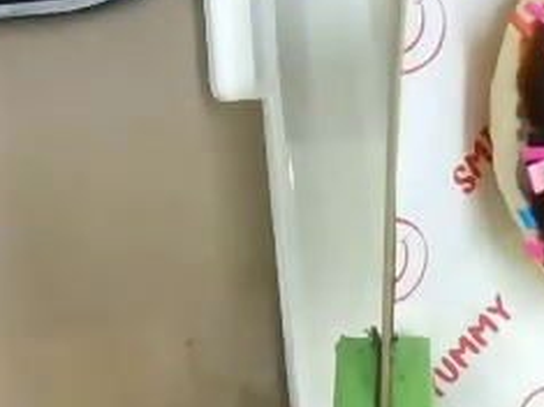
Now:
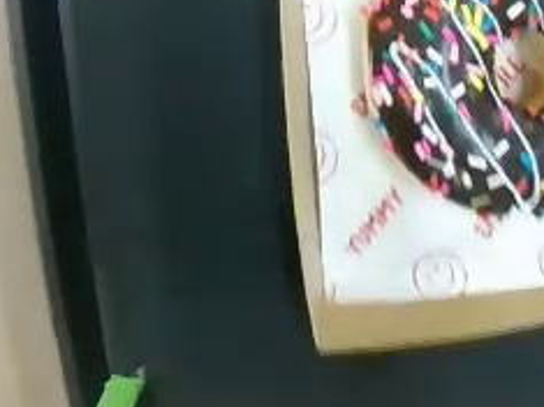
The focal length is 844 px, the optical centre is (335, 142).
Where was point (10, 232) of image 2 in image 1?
out of view
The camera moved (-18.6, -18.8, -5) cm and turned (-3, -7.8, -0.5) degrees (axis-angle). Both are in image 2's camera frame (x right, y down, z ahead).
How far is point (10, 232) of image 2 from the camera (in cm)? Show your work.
Match in image 1: out of view, so can't triangulate
Depth by eye ≈ 25.0 cm
